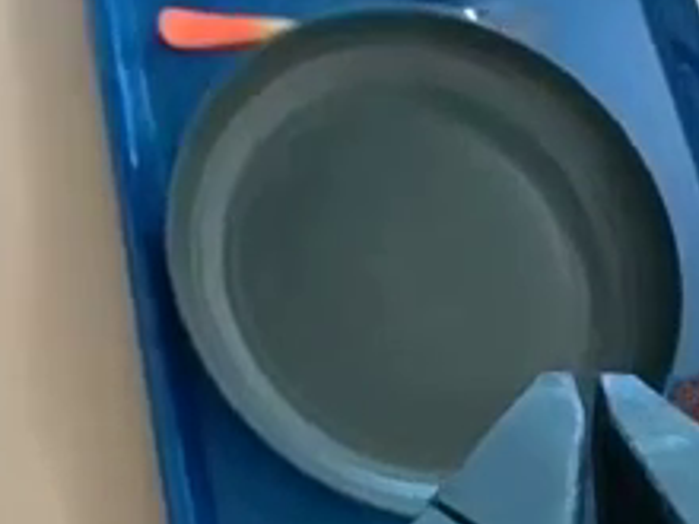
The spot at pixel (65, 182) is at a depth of 19.0 inches.
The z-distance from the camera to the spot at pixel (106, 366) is 17.9 inches.
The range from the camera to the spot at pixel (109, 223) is 18.9 inches.
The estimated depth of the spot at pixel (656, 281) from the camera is 19.8 inches.
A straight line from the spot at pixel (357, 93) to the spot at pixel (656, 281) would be 6.8 inches long.
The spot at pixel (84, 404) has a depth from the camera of 17.6 inches.
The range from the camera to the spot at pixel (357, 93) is 19.8 inches.
